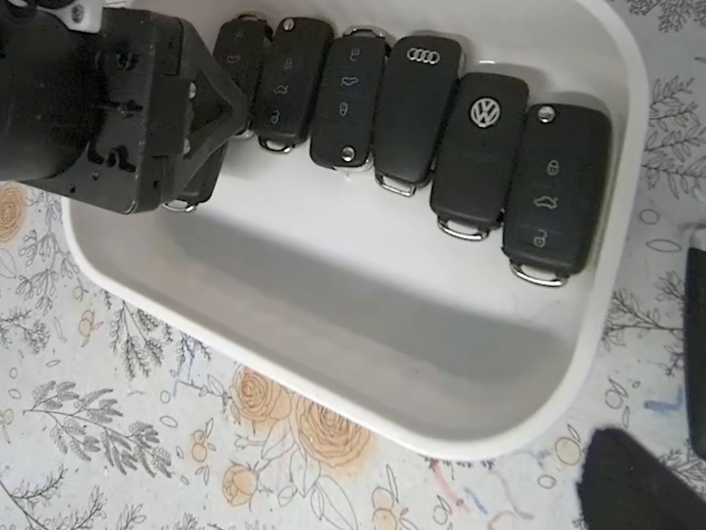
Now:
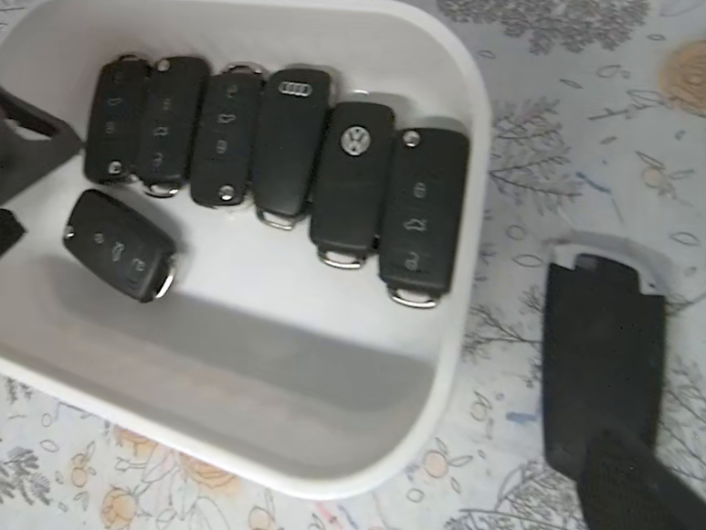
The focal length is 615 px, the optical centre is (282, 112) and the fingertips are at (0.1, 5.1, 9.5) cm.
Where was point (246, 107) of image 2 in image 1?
[369, 71]
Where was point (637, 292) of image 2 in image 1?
out of view
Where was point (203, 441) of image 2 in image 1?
[330, 391]
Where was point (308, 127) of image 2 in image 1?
[434, 96]
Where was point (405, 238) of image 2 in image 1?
[533, 214]
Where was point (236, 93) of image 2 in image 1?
[358, 57]
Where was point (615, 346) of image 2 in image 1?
out of view
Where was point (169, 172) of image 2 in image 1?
[286, 130]
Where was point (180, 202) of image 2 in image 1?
[298, 160]
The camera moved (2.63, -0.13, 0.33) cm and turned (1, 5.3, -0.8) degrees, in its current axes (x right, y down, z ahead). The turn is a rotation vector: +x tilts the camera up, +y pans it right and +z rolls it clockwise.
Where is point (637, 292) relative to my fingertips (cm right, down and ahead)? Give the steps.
In image 1: out of view, so can't triangulate
Estimated depth ≈ 22.2 cm
Right of the camera ≈ 12.8 cm
Down from the camera ≈ 6.1 cm
Offset = (right, down, depth) - fingertips = (12.8, 6.1, 22.2) - (0.1, 5.1, 9.5) = (12.7, 1.0, 12.7) cm
Between the fingers? no
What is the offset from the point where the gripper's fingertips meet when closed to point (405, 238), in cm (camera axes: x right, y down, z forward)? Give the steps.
In image 1: (533, 214)
Lens distortion: small
With the camera's turn undone = (533, 214) rotated by (-1, -5.3, 0.8) degrees = (468, 225)
Parallax in x = 468 - 405 = 63 px
Pixels from centre = 468 - 282 = 186 px
Depth = (focal length · move right - pixels from centre · move ahead) / parallax = (615 · 2.63 - 186 · 0.33) / 63 = (1617.45 - 61.38) / 63 = 1556.07 / 63 = 24.7 cm
Right of the camera ≈ 5.0 cm
Down from the camera ≈ 4.7 cm
Offset = (right, down, depth) - fingertips = (5.0, 4.7, 24.7) - (0.1, 5.1, 9.5) = (4.9, -0.4, 15.2) cm
Between the fingers? no
